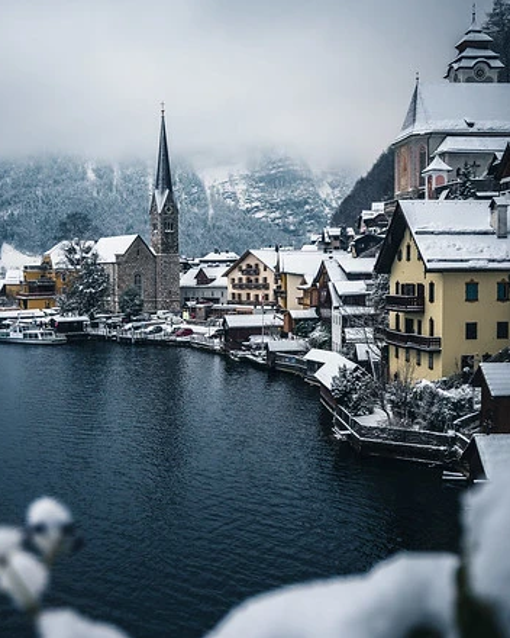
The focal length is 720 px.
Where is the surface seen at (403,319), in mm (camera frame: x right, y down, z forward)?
(7156, 50, 34890)

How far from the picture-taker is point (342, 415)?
31891mm

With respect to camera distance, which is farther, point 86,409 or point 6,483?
point 86,409

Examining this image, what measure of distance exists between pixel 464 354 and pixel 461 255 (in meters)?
4.32

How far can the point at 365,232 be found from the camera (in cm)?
6768

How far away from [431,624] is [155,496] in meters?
22.2

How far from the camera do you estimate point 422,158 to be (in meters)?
64.0

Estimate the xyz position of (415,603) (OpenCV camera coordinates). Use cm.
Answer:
(50, 88, 222)

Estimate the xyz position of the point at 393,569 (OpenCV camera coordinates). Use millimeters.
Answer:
(443, 801, 2289)

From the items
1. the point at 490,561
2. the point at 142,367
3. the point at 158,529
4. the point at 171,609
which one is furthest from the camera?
the point at 142,367

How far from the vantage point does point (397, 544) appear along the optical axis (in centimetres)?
1927

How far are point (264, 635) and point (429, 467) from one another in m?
24.6

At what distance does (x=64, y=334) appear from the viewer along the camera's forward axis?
243 feet

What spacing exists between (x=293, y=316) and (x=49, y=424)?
2646cm

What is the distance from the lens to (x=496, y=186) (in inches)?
1601

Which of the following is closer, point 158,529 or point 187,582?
point 187,582

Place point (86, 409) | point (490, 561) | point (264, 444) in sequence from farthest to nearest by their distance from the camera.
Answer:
1. point (86, 409)
2. point (264, 444)
3. point (490, 561)

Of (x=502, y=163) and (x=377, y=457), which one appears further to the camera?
(x=502, y=163)

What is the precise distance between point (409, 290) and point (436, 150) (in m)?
31.7

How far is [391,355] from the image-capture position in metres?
36.6

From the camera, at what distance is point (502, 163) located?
129 ft

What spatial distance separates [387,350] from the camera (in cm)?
3708

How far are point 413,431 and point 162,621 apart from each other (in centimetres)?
1429
